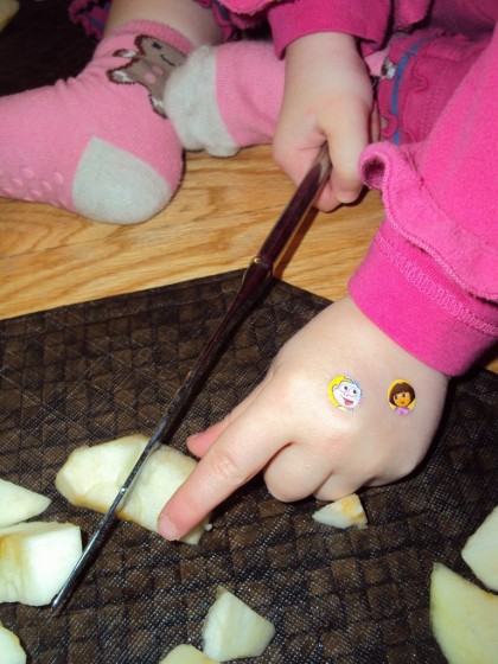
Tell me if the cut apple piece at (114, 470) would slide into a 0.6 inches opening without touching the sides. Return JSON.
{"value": false}
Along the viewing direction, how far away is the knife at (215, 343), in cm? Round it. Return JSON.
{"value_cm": 35}
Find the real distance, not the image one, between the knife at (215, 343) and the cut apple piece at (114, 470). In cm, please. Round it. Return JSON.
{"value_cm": 5}
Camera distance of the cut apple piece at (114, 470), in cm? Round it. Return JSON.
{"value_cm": 33}
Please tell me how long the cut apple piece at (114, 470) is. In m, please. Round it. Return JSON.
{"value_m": 0.05}
